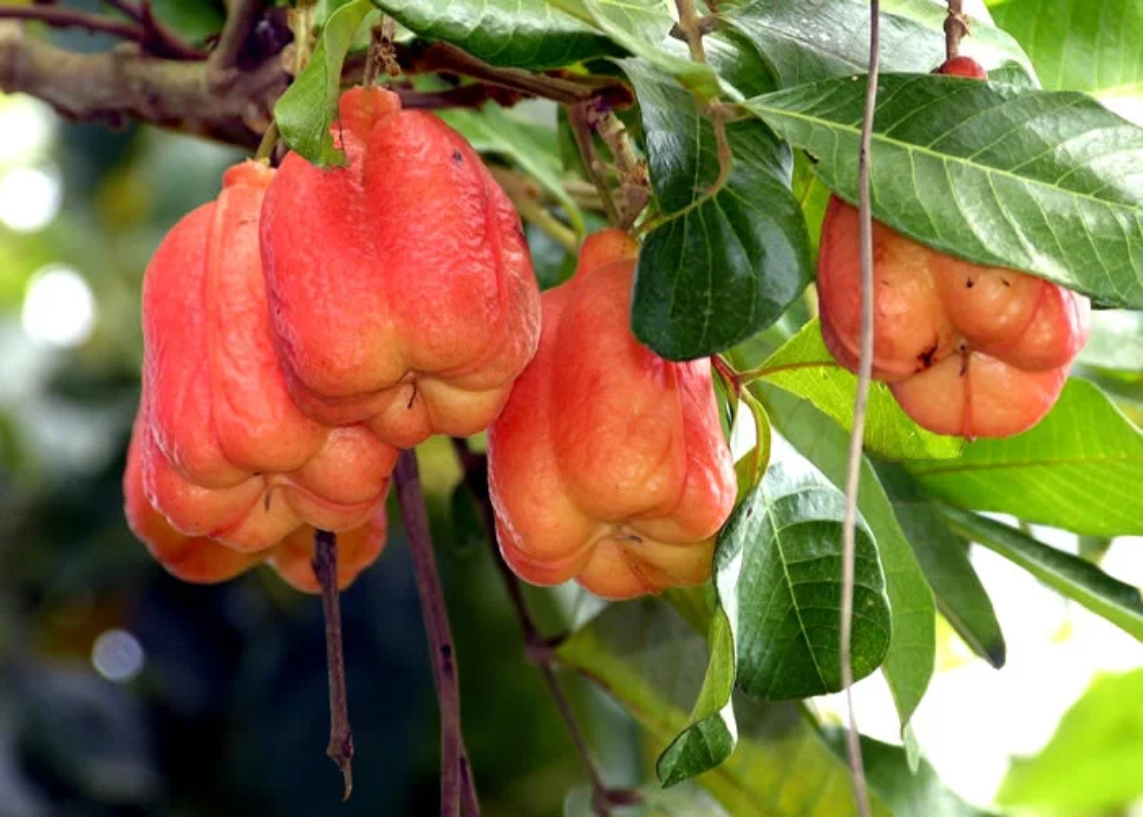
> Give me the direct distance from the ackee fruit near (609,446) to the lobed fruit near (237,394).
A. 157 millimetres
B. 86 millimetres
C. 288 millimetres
B.
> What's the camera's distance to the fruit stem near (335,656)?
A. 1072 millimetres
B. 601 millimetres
B.
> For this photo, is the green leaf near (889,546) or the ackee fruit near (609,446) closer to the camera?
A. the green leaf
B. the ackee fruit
B.
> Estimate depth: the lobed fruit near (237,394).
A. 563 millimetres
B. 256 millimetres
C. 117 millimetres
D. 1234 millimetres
A.
